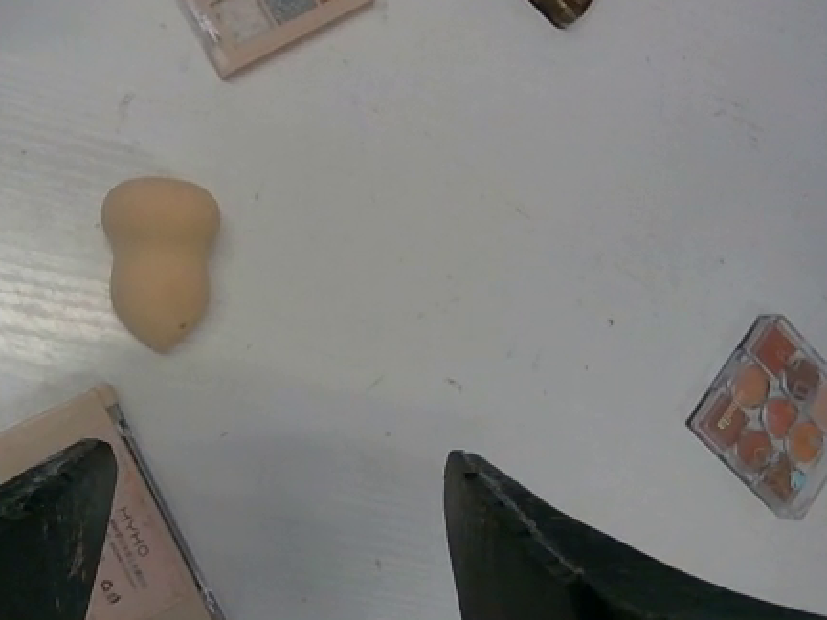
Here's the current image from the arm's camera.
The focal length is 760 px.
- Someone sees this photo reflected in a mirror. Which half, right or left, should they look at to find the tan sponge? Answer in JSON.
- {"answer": "right"}
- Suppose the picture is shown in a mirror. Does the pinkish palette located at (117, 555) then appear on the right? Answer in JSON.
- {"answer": "yes"}
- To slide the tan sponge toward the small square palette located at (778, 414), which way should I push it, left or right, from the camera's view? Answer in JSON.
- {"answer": "right"}
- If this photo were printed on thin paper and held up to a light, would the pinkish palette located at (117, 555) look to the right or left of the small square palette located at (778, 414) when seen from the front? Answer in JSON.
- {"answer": "left"}
